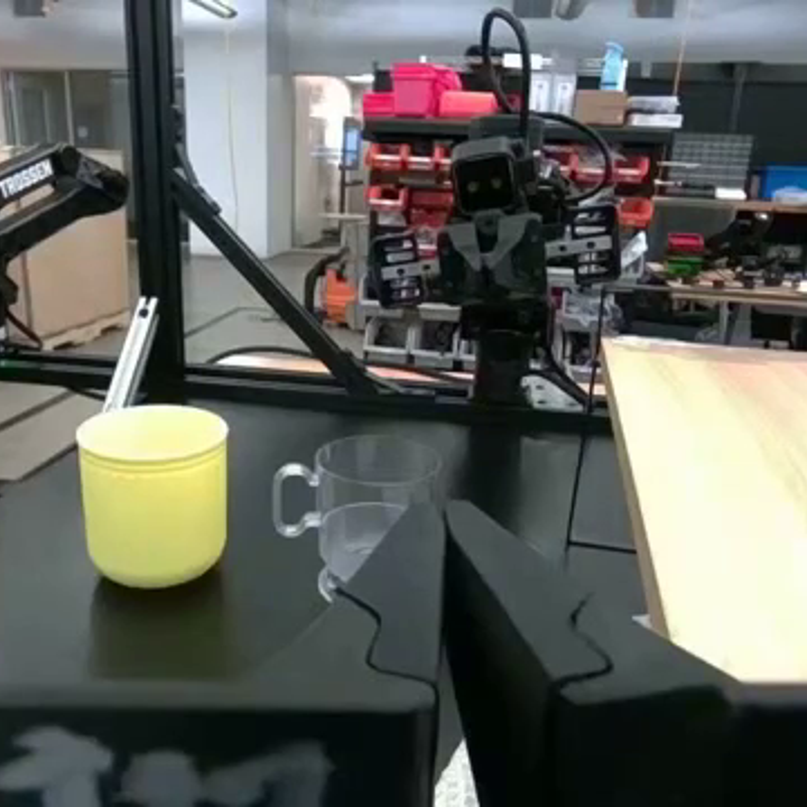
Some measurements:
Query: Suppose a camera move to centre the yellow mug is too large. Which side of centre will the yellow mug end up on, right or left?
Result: right
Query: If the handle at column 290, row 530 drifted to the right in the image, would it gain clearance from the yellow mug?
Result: yes
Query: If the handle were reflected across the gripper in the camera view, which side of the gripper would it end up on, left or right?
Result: right
